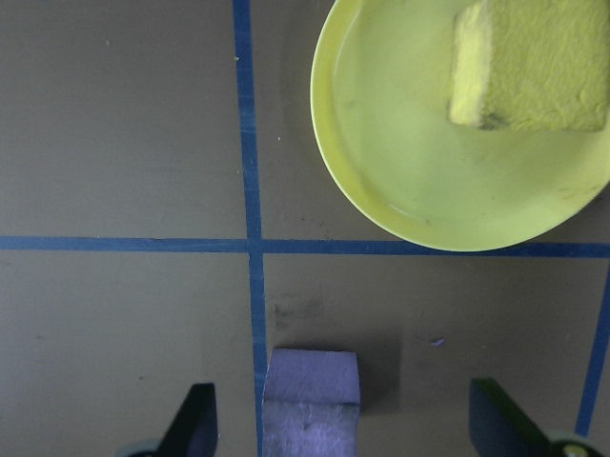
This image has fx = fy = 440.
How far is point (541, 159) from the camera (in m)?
0.265
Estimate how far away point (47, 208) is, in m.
0.300
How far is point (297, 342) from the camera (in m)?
0.318
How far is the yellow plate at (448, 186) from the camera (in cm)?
25.8
